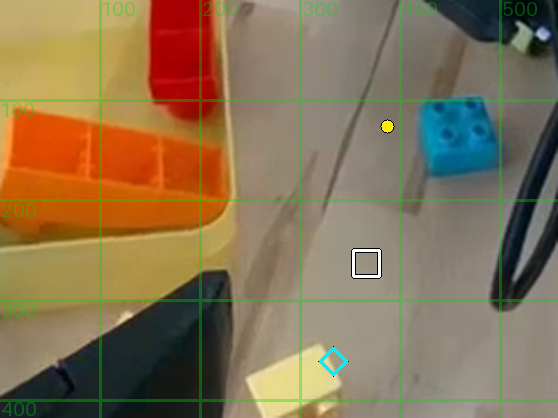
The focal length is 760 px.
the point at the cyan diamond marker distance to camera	325 mm.
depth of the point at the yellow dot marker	386 mm.
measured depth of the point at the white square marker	348 mm.
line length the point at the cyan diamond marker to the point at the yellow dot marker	128 mm.
